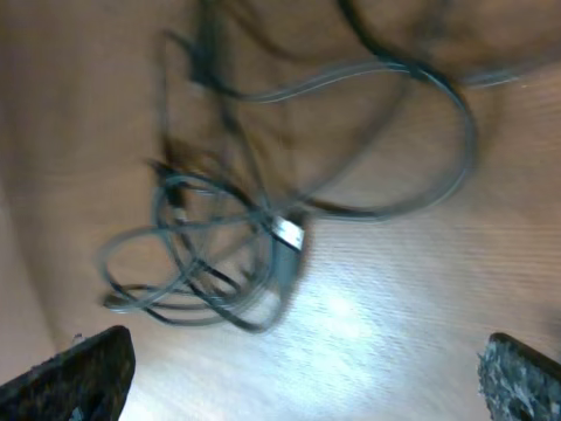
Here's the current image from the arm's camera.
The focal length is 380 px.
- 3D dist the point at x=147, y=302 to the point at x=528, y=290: 31.2 cm
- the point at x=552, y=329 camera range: 12.4 cm
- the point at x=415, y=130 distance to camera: 14.0 cm
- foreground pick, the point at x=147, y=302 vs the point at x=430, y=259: the point at x=430, y=259
